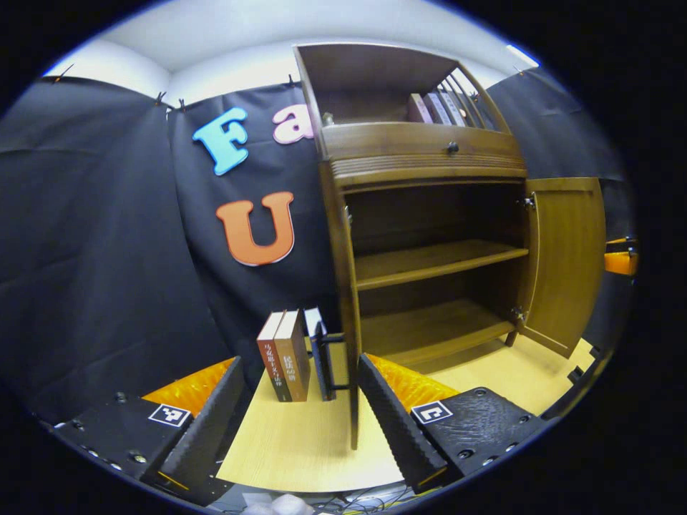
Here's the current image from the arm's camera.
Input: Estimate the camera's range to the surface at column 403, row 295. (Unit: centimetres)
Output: 78.5 centimetres.
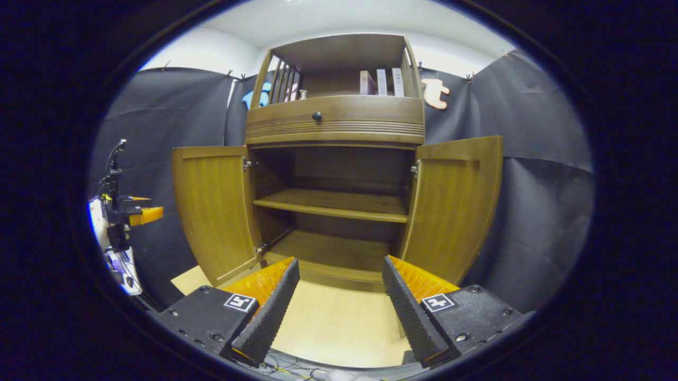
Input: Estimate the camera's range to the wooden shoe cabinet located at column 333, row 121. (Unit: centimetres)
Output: 29.8 centimetres.
